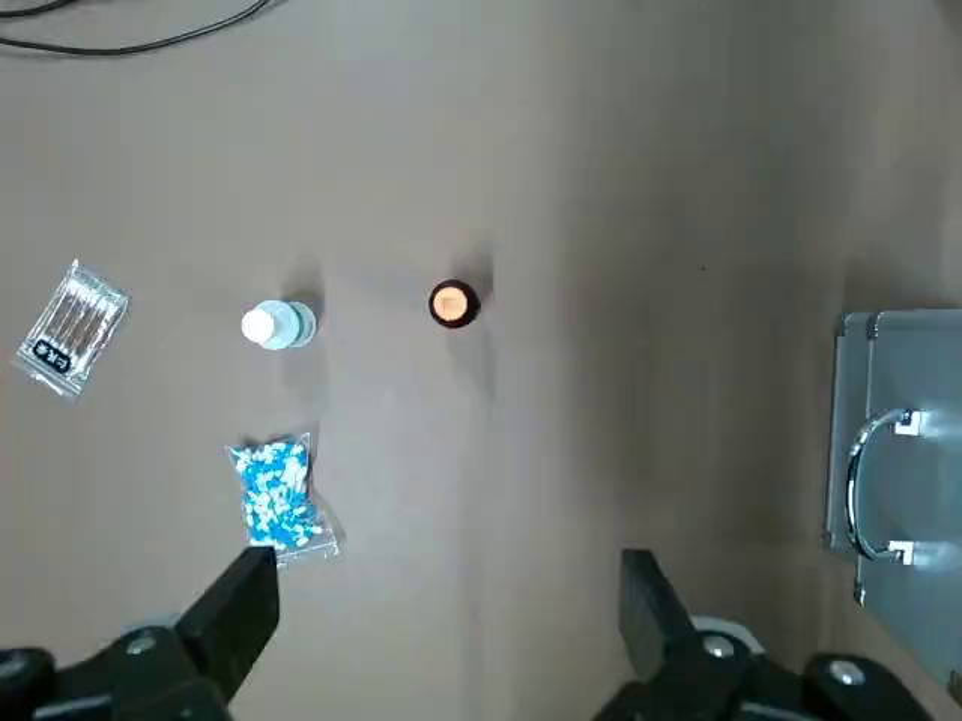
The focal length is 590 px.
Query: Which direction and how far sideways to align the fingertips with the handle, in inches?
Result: right by 12.2
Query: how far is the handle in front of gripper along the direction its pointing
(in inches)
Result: 10.7
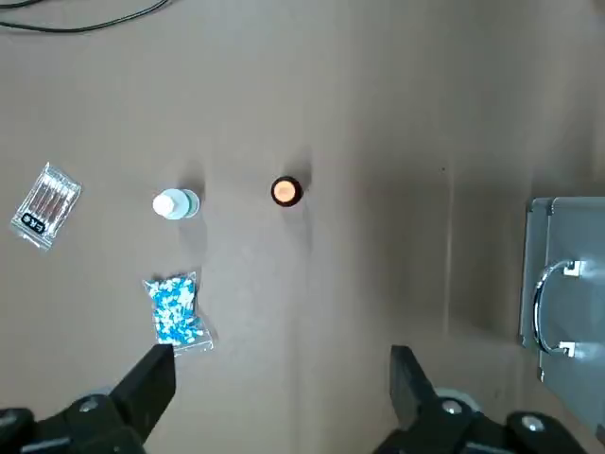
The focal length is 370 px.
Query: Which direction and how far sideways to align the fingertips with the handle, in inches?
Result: right by 12.4
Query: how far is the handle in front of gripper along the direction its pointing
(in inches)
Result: 10.7
